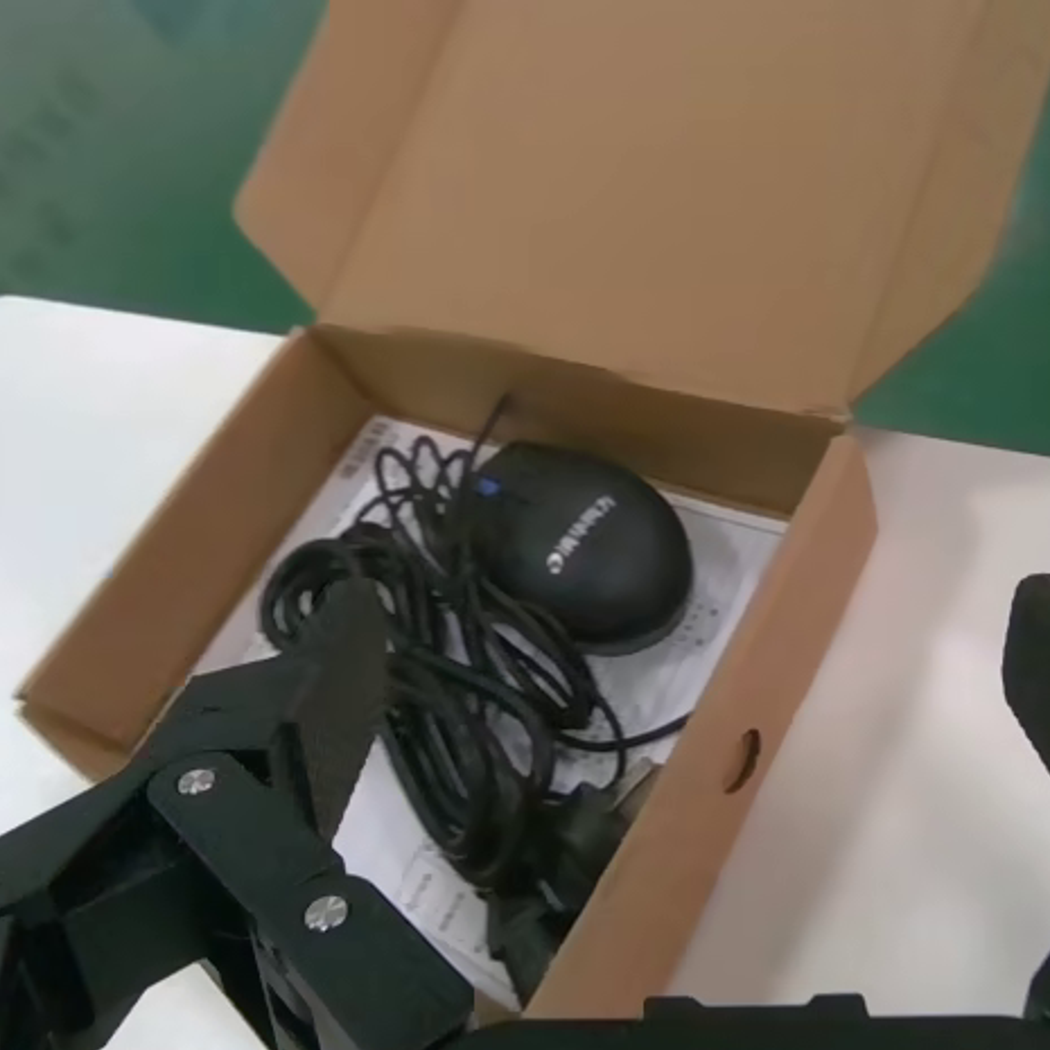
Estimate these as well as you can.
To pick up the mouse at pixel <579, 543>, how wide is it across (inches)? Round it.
2in

